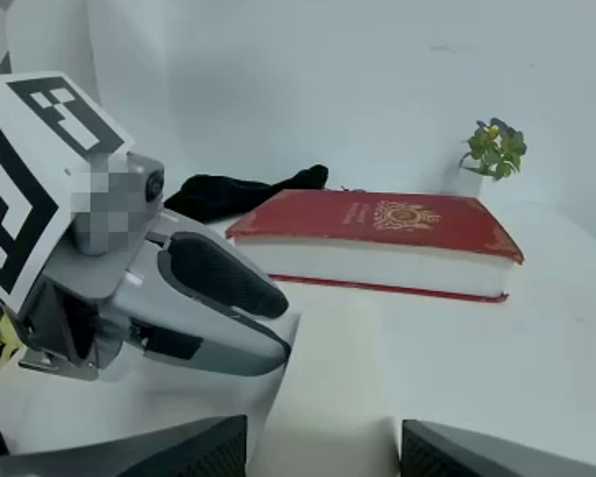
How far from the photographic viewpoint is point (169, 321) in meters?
0.100

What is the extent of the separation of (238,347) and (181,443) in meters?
0.059

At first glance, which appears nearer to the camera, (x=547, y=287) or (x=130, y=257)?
(x=130, y=257)

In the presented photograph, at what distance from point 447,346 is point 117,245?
21.4cm

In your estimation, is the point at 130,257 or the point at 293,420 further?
the point at 130,257

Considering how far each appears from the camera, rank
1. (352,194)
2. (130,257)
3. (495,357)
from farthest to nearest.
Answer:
(352,194), (495,357), (130,257)

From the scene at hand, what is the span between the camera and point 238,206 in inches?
17.82

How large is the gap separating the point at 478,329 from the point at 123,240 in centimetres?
24.4

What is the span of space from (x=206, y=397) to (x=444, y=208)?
0.990ft

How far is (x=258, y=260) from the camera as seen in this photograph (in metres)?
0.249

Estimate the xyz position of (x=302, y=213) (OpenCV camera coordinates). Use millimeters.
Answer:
(5, -28, 281)

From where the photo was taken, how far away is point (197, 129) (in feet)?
1.887

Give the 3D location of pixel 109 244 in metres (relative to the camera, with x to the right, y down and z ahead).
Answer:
(-0.087, -0.002, 0.104)

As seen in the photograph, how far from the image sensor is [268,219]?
0.265m

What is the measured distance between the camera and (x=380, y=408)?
8.3 centimetres

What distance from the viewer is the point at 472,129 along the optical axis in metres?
0.412

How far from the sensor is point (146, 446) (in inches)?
1.92

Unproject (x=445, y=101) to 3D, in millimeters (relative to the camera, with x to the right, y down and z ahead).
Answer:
(262, -271, 411)

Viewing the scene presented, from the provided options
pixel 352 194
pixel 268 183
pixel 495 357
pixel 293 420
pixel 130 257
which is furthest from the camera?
pixel 268 183

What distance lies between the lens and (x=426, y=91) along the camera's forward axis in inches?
16.41

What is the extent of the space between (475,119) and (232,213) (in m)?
0.484

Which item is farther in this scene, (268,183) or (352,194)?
(268,183)

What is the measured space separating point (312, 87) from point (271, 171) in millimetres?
194
